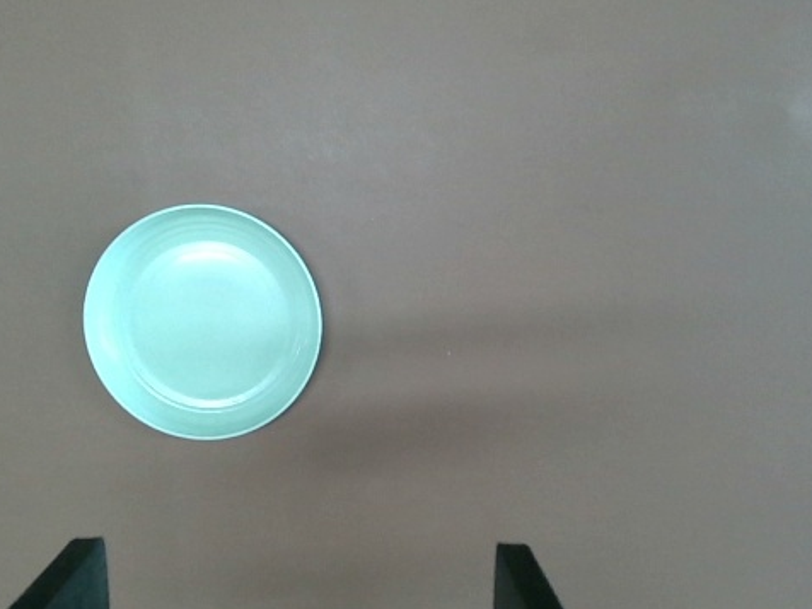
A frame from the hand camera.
Prompt: How far does the camera sit from the green plate at column 202, row 323 in mm? No need to be exact.
Response: approximately 569 mm

Prompt: width of the green plate at column 202, row 323 in mm? No need to be exact.
Response: approximately 200 mm

